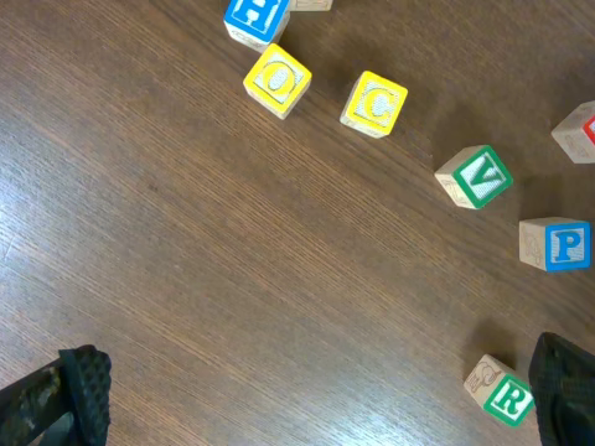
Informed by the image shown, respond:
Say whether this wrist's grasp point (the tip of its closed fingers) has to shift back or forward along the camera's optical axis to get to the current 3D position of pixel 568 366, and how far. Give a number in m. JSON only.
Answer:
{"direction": "back", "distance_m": 0.019}

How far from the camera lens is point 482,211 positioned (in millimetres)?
281

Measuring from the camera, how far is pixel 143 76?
268 mm

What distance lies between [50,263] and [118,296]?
0.051 meters

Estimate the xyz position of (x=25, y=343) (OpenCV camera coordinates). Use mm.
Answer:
(-192, 86, 287)

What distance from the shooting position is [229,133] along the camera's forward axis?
0.895 feet

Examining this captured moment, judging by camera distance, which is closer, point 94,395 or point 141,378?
point 94,395

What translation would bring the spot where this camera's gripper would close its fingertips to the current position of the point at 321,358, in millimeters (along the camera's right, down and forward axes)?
(16, 65, 197)

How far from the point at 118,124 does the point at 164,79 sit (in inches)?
1.68

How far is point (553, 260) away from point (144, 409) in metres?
0.302

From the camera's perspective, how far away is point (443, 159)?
0.909 ft

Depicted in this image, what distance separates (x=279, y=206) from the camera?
0.279 meters

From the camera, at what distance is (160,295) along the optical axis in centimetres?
28.4

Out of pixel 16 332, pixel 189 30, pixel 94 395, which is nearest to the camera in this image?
pixel 94 395

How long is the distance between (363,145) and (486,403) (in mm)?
196

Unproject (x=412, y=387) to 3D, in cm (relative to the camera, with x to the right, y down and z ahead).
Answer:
(8.5, 12.2, 29.5)

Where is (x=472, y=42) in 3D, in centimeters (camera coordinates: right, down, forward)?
(11.9, -12.3, 26.9)

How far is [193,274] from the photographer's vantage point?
0.929 feet

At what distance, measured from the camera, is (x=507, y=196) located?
0.281 meters

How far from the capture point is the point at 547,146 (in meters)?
0.277

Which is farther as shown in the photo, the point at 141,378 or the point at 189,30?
the point at 141,378

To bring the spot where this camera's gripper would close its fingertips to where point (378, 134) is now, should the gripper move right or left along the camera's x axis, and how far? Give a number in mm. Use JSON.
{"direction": "right", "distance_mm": 50}

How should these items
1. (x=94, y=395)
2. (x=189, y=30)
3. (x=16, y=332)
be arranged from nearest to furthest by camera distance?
(x=94, y=395) → (x=189, y=30) → (x=16, y=332)

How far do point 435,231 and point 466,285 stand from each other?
0.153 feet

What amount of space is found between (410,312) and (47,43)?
1.005ft

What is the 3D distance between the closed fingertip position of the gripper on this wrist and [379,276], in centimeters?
19.9
